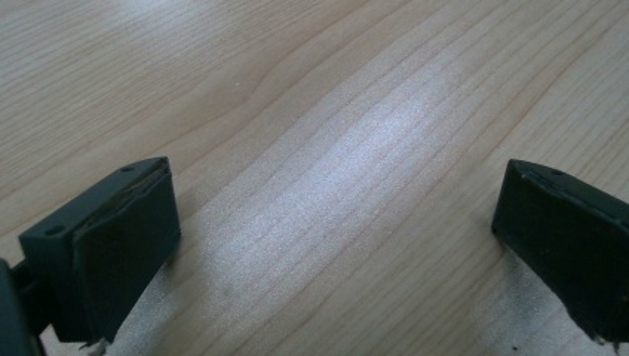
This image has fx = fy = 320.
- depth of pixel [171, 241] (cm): 9.1
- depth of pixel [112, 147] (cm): 10.7
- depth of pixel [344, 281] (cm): 9.3
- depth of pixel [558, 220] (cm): 6.8
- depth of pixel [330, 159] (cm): 10.7
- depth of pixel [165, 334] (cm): 8.7
